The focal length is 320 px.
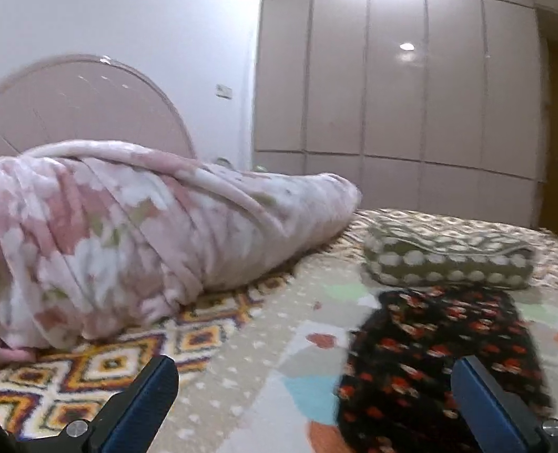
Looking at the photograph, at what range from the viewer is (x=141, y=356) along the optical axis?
17.17 inches

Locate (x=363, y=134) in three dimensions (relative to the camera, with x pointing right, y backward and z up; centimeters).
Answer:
(60.1, -224.8, 68.2)

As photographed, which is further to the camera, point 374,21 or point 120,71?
point 374,21

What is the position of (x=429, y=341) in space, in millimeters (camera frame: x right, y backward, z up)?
(181, -343, -137)

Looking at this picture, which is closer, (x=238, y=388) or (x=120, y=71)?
(x=238, y=388)

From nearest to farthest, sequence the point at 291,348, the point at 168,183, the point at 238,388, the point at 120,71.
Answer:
the point at 238,388 → the point at 291,348 → the point at 168,183 → the point at 120,71

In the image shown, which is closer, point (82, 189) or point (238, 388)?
point (238, 388)

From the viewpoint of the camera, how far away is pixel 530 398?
0.220 metres

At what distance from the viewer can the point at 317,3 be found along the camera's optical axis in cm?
214.3

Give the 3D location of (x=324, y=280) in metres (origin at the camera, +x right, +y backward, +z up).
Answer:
(0.102, -0.712, -0.120)

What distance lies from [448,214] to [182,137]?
1.858 m

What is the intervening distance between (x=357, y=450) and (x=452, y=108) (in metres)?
2.305

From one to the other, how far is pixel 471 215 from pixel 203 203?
2121mm

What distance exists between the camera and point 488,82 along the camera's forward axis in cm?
179.4

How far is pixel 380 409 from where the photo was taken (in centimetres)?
25.6

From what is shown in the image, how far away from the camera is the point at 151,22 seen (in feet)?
4.601

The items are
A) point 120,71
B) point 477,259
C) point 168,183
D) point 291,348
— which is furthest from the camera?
point 120,71

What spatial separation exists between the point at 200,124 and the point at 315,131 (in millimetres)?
877

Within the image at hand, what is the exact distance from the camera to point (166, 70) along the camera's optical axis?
63.15 inches

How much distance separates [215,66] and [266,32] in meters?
0.682

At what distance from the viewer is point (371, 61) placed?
2.105m

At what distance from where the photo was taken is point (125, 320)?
0.500 m

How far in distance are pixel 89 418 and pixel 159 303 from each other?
253 mm
